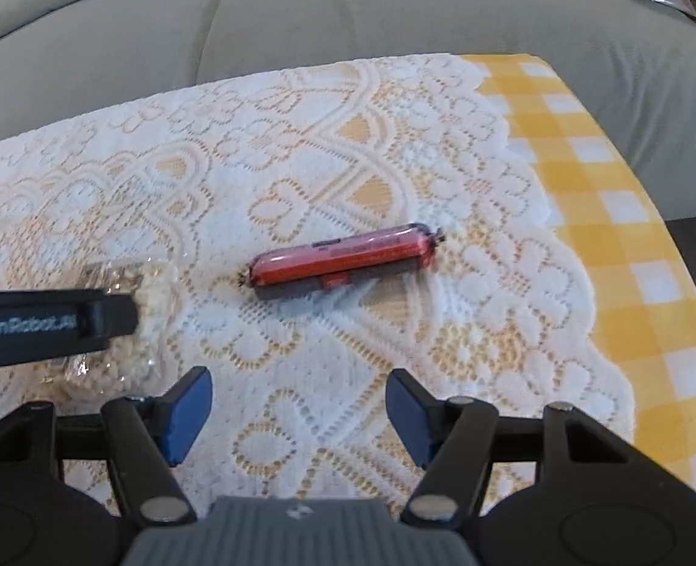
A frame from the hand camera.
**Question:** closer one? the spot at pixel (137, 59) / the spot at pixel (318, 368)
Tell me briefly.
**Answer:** That would be the spot at pixel (318, 368).

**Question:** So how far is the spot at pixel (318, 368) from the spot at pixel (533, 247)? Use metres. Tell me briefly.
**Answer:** They're about 0.130m apart.

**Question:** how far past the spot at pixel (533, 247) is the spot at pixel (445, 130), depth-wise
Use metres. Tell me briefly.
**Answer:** 0.064m farther.

